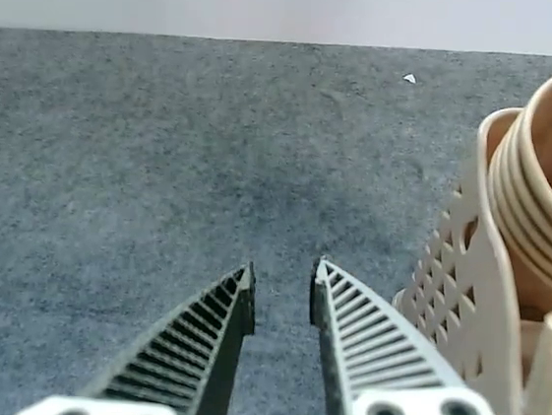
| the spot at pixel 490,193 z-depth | 0.136 m |
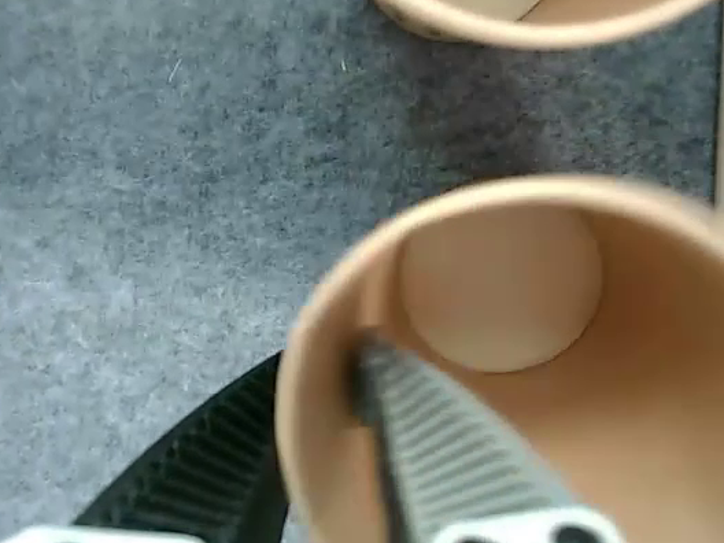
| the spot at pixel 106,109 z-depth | 0.162 m |
